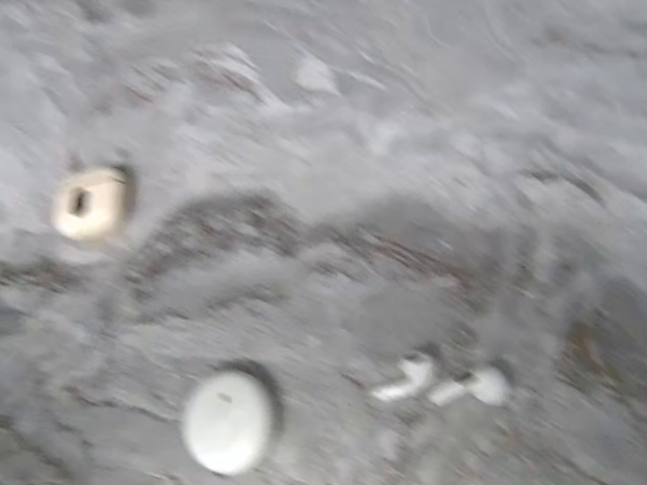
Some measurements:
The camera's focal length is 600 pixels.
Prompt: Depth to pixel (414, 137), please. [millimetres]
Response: 357

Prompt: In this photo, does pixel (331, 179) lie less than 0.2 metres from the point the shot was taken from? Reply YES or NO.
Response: NO

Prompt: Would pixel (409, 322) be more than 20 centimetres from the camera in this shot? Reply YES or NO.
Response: YES

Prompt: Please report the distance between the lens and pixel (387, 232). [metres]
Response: 0.337

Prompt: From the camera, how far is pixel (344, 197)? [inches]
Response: 13.9

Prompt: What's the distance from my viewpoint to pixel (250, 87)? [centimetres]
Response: 41.3

